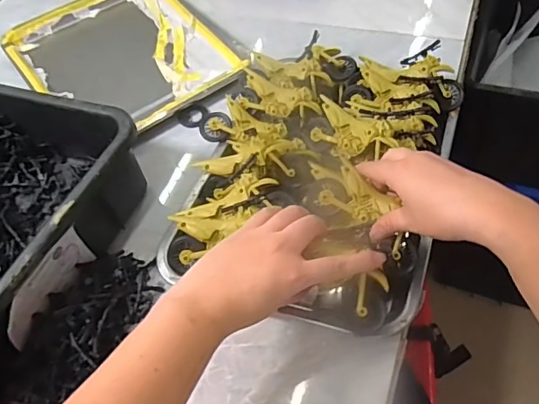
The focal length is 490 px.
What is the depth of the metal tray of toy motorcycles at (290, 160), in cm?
53.3
